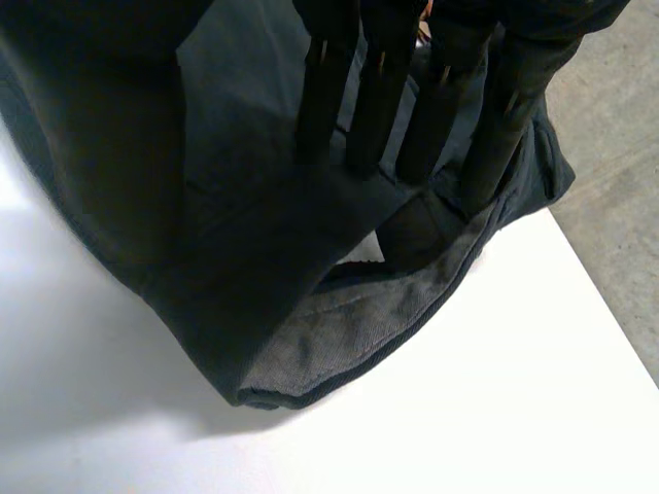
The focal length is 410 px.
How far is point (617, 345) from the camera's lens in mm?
512

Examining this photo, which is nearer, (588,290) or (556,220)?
(588,290)

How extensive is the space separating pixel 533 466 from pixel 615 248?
1.655ft

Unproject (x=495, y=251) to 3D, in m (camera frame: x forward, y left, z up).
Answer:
(0.369, -0.155, -0.007)

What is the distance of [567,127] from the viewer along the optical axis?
0.669 m

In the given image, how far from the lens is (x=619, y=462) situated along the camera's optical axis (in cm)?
31.8

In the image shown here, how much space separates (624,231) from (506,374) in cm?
48.4

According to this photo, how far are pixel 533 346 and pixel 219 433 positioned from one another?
26.5 cm

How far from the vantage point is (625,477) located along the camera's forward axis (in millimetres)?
312

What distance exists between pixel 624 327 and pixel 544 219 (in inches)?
7.73

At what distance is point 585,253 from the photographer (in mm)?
636

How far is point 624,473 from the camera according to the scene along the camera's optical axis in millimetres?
313

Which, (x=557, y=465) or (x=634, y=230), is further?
(x=634, y=230)

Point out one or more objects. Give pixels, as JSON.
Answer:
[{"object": "garment", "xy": [340, 308]}]

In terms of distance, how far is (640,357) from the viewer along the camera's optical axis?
1.879 ft

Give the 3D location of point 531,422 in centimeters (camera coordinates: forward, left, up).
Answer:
(25.5, -13.1, -11.4)

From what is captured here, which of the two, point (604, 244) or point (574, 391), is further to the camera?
point (604, 244)

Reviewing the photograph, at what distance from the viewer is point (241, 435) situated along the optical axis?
15.3 cm
